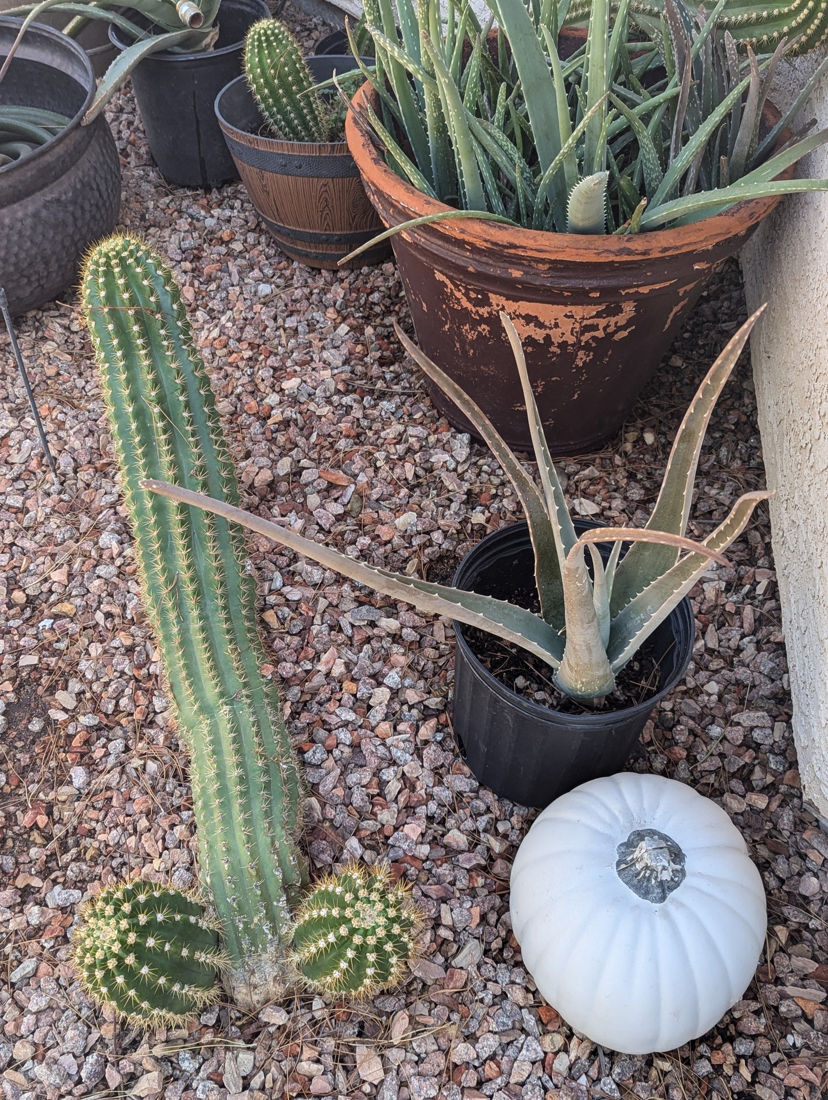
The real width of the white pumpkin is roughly 9 in.
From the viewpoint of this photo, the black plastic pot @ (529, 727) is 39 in away.
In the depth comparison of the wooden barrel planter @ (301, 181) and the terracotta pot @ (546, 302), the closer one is the terracotta pot.
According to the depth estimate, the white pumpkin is 35 in from the camera.
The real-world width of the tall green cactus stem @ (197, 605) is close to 4 in.
